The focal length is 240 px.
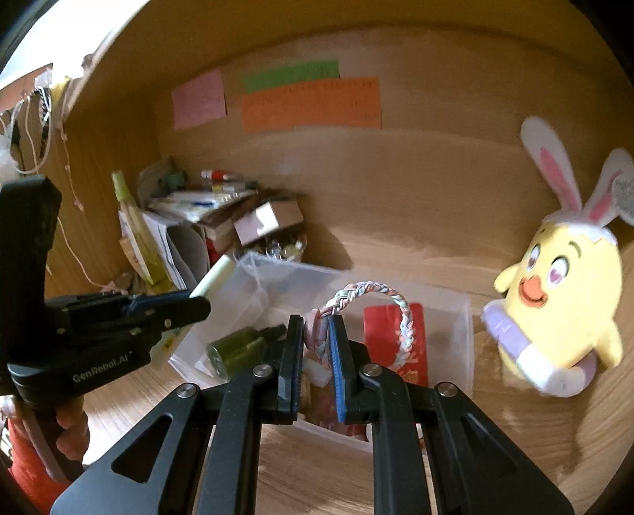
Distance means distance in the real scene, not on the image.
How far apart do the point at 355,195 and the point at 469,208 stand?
15.2 cm

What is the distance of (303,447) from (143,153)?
0.583 meters

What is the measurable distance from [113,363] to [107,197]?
45.2 centimetres

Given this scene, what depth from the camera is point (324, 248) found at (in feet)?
1.261

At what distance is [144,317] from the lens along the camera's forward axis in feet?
0.378

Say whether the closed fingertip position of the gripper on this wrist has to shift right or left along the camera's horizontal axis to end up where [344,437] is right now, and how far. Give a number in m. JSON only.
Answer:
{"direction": "right", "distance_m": 0.018}

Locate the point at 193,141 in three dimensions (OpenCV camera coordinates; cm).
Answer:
(-22.3, -22.8, 38.0)

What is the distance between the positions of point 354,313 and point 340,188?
16.4cm

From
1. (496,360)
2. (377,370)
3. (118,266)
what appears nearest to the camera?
(377,370)

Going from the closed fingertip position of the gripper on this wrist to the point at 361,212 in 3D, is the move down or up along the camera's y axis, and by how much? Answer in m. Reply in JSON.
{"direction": "up", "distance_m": 0.105}

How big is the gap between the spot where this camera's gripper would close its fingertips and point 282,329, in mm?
148

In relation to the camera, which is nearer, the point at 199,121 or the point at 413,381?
the point at 413,381

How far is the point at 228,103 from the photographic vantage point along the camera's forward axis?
1.017 ft

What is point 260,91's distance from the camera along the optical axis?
0.280m

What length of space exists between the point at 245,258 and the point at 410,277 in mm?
234

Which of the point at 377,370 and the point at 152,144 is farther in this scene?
the point at 152,144

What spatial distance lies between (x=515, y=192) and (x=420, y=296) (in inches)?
7.00

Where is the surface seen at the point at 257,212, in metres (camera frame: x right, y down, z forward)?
(-0.072, -0.067, 0.314)

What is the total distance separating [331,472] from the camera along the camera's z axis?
0.498 feet

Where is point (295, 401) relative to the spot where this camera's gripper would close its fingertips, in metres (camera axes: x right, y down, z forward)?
(-0.006, 0.009, -0.059)

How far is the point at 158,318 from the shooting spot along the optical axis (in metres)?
0.124

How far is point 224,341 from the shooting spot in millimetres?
218

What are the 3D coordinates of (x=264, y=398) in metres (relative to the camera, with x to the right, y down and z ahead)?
(-0.016, 0.045, 0.070)

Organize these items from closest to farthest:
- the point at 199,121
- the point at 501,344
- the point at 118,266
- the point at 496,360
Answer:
the point at 501,344, the point at 496,360, the point at 199,121, the point at 118,266

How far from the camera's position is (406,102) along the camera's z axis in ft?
0.714

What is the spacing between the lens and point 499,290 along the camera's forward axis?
25.3 cm

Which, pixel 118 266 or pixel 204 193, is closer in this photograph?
pixel 204 193
